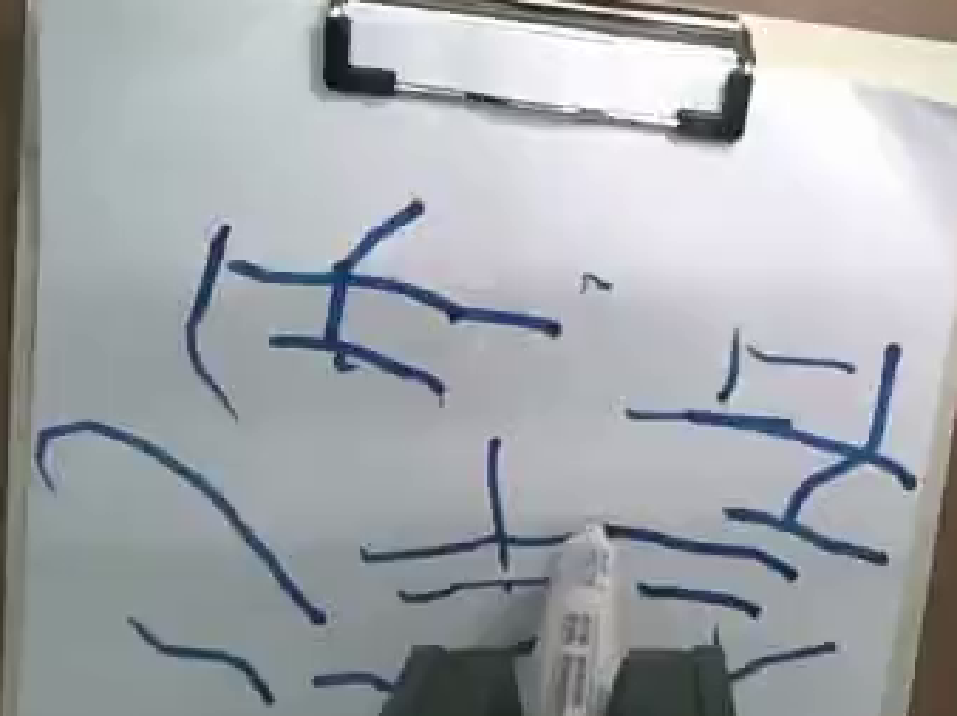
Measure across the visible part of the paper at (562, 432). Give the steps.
True span ≈ 21.7 cm
Edges: (25, 412), (945, 447)
Span in the image = √((945 - 25)² + (447 - 412)²) = 921 px
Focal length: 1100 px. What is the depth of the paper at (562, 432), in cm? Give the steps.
Depth = focal length · true span / span in the image = 1100 · 21.7 / 921 = 25.9 cm
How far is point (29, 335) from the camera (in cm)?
24.5
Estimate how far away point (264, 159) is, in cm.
24.3
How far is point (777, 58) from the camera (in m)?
0.25
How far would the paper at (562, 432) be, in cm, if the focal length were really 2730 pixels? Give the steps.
Depth = focal length · true span / span in the image = 2730 · 21.7 / 921 = 64.3 cm
